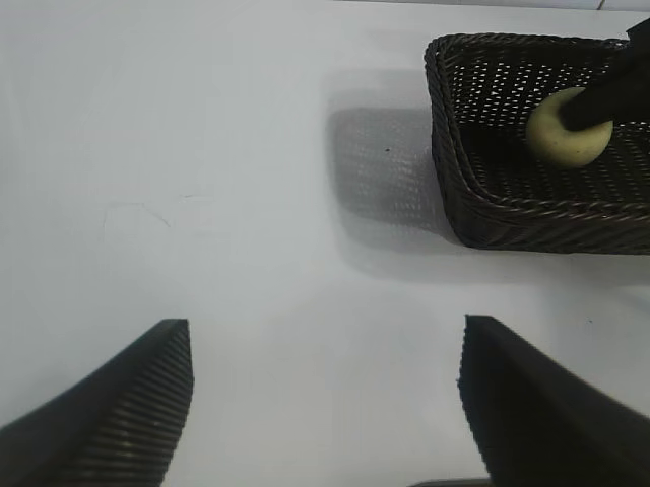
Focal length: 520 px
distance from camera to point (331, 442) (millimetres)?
337 mm.
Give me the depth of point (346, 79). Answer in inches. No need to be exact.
22 in.
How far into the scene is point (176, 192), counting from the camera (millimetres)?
450 mm.
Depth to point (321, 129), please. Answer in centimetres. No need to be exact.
52 cm.
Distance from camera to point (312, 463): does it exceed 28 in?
No.
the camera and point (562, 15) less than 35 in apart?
Yes.
